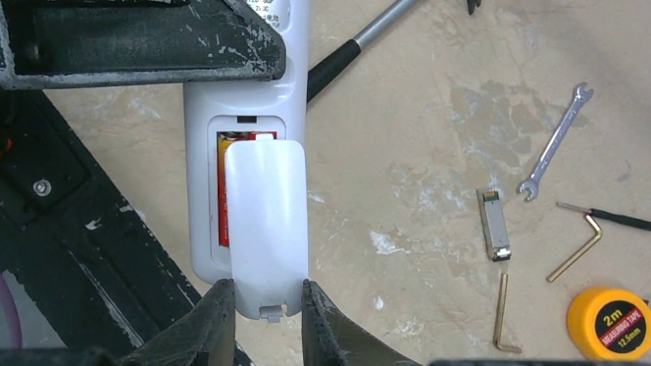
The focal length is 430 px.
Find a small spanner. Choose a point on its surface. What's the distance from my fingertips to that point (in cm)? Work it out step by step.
Where the fingertips would meet: at (270, 291), depth ~ 14.8 cm
Small spanner: at (583, 94), depth ~ 34.5 cm
Ahead = object depth - fingertip depth = 34.5 - 14.8 = 19.7 cm
Right of the fingertips ~ 25.4 cm
Down from the fingertips ~ -12.5 cm
Straight-line distance = sqrt(ahead**2 + right**2 + down**2) = sqrt(19.7**2 + 25.4**2 + (-12.5)**2) = 34.5 cm
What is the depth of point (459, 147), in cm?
34.6
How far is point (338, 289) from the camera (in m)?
0.341
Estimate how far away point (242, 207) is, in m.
0.145
